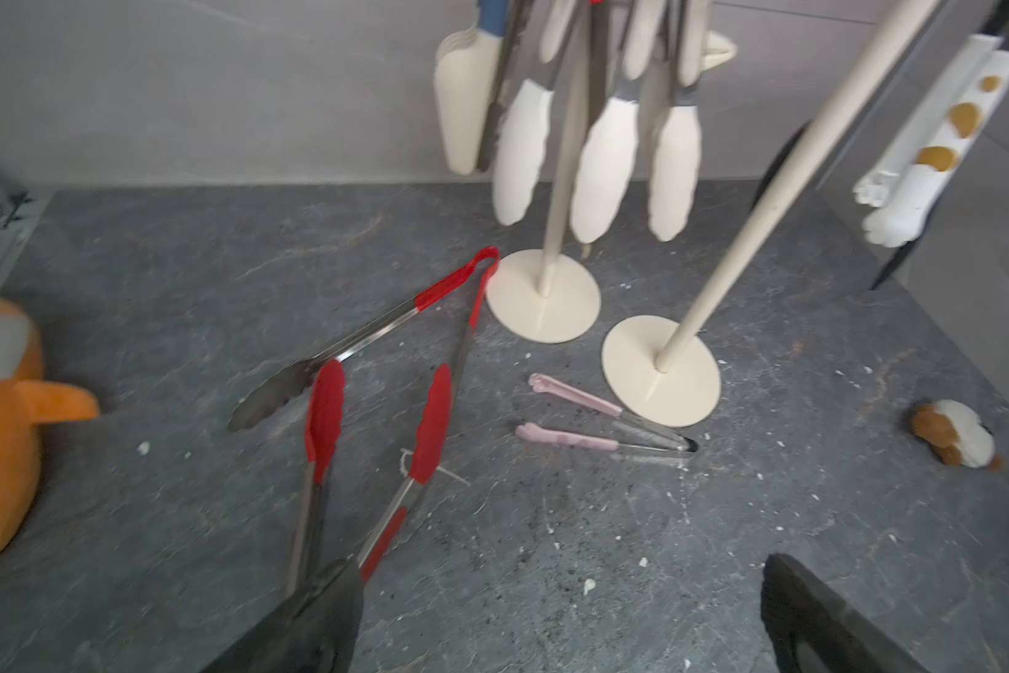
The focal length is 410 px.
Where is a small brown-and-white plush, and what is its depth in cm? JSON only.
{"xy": [944, 421], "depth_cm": 47.0}
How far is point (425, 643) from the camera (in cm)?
30.1
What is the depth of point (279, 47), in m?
0.448
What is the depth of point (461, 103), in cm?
30.0
